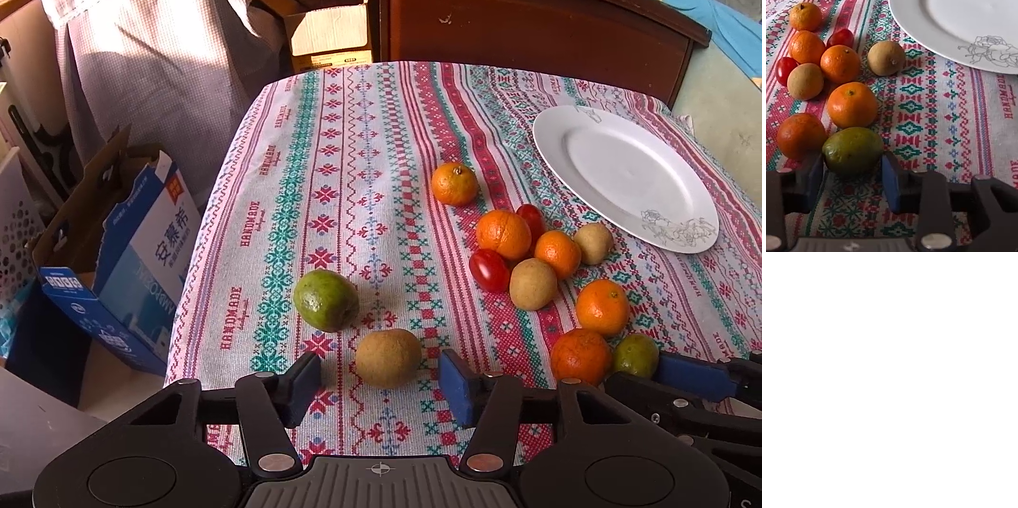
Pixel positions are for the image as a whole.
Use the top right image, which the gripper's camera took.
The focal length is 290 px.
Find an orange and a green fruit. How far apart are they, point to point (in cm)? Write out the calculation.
Orange: pixel (801, 135), depth ≈ 17.1 cm
Green fruit: pixel (853, 151), depth ≈ 14.1 cm
Difference in the image plane ≈ 3.1 cm
Depth difference = 17.1 - 14.1 = 3.0 cm
Distance = √(difference in the image plane² + depth difference²) = √(3.1² + 3.0²) = 4.3 cm
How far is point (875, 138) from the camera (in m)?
0.149
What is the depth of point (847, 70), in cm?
21.0
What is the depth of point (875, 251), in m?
0.054
